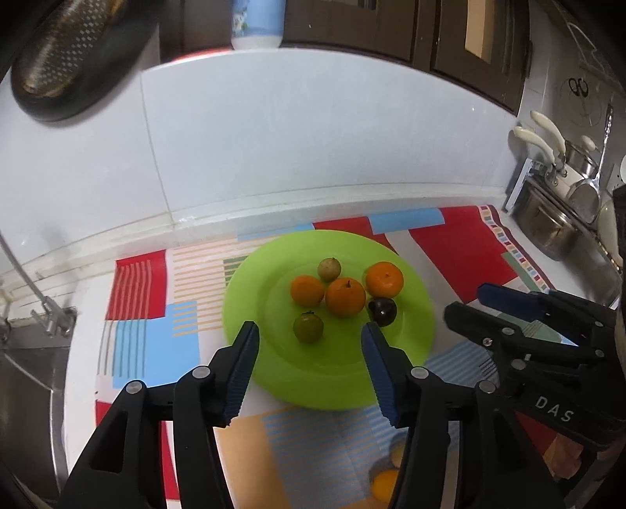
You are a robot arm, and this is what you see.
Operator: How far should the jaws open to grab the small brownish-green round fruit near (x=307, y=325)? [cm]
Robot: 2.7
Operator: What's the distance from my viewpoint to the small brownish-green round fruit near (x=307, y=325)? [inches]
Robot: 8.3
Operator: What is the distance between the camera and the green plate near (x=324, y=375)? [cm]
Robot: 19.5
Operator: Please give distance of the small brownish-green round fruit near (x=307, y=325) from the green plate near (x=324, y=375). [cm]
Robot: 4.8
